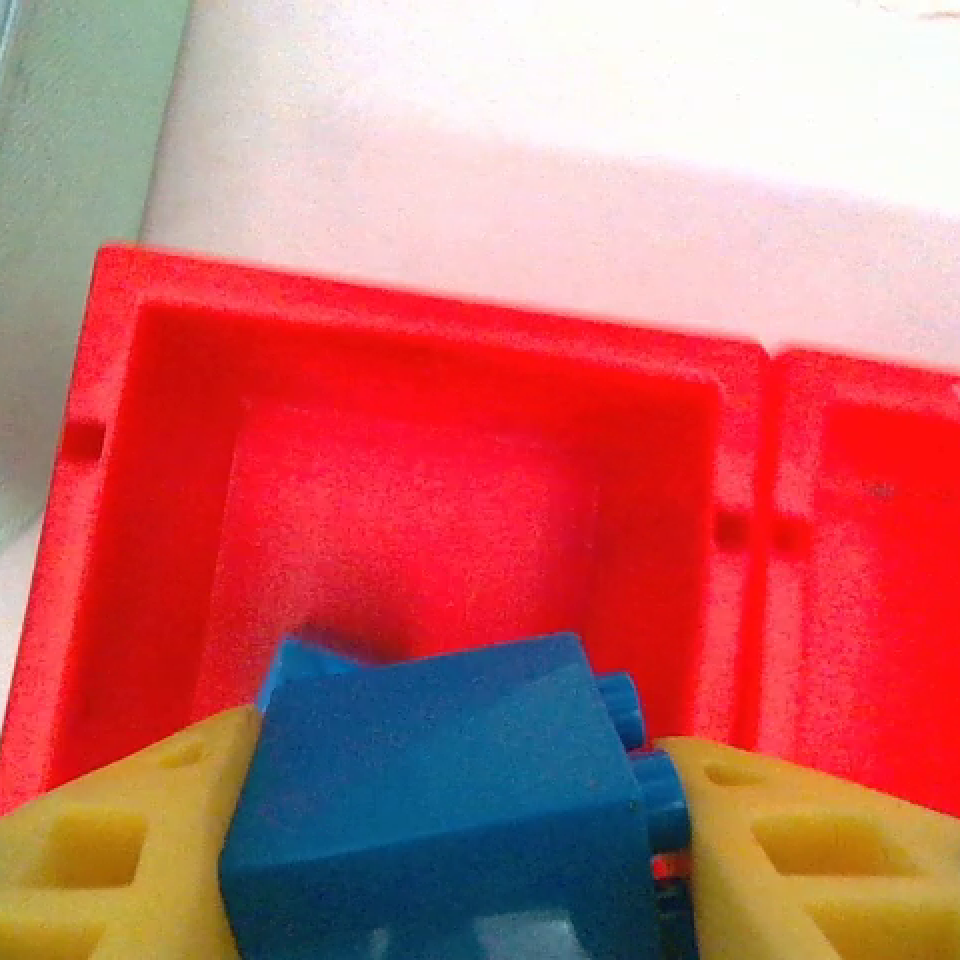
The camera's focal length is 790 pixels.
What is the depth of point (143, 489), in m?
0.145
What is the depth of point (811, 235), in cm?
22.5
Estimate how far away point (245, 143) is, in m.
0.217
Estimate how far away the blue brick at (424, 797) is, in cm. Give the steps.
True span ≈ 4.1 cm
Edges: (241, 797), (683, 797)
Span in the image = 683 − 241 = 442 px
Distance = focal length × true span / span in the image = 790 × 4.1 / 442 = 7.3 cm
